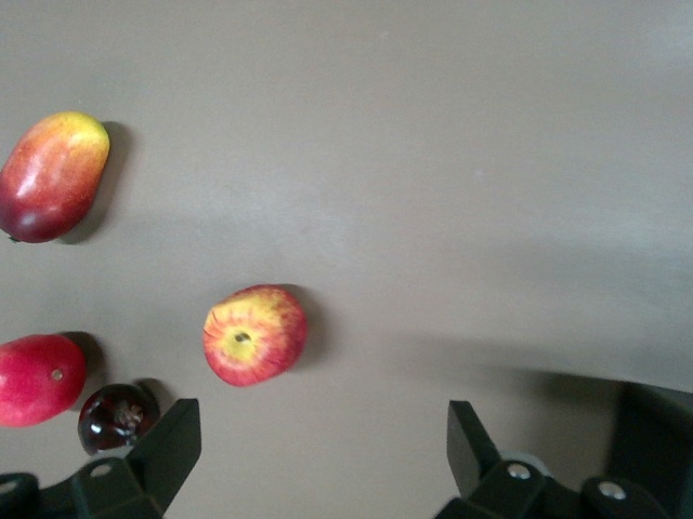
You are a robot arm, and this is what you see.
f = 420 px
A point one quarter of the way from the small dark maroon fruit at (117, 416) toward the streaked red-and-yellow apple lies on which side of the small dark maroon fruit at (117, 416), right or left?
Right.
Suppose the plain red fruit at (38, 378) gets bumped rightward in the photo. Does that move it toward the centre?
Yes.
Would moving the plain red fruit at (38, 378) a bit to the right, as the camera sees it, bring it sideways closer to the streaked red-and-yellow apple?
Yes.
Hooking the oblong red-yellow mango and towing it rightward across the picture would take it which way, toward the centre or away from the centre?
Toward the centre.
If the photo is revealed on screen with an upward wipe, which of the streaked red-and-yellow apple or the small dark maroon fruit at (117, 416) shows up first?
The small dark maroon fruit.
Nudging the small dark maroon fruit at (117, 416) sideways with fingers on its right side in the camera's view: toward the gripper or away from the gripper?
Away from the gripper.
